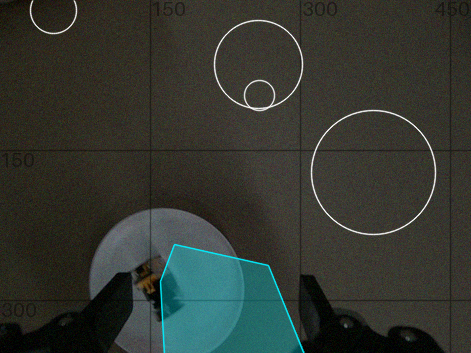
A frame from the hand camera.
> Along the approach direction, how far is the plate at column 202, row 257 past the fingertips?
7.0 inches
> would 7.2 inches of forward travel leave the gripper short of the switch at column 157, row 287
nope
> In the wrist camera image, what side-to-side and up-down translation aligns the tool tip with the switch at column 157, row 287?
3.0 inches to the left; 3.1 inches down
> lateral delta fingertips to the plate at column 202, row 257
1.2 inches to the left
